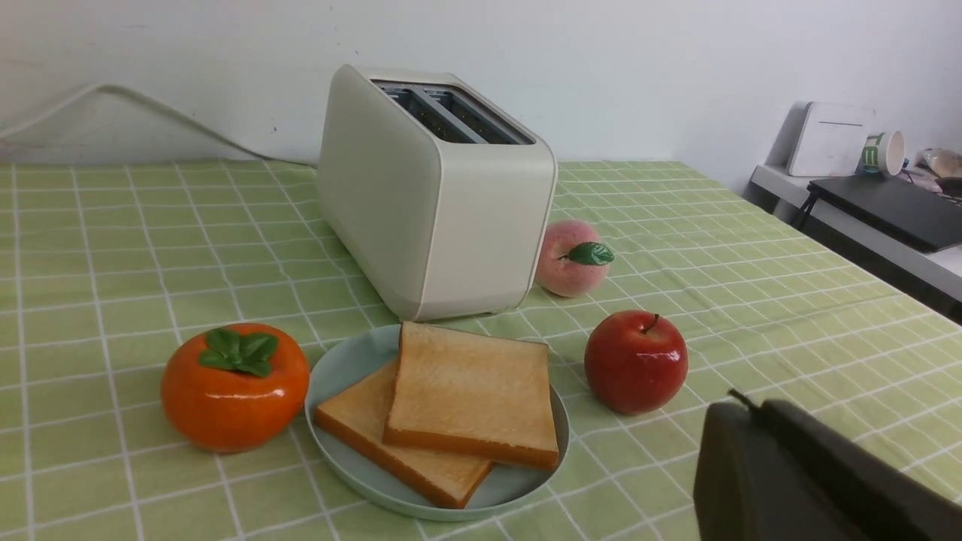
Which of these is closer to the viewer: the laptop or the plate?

The plate

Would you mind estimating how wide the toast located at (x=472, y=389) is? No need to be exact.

4 in

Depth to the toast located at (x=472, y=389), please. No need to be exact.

19 in

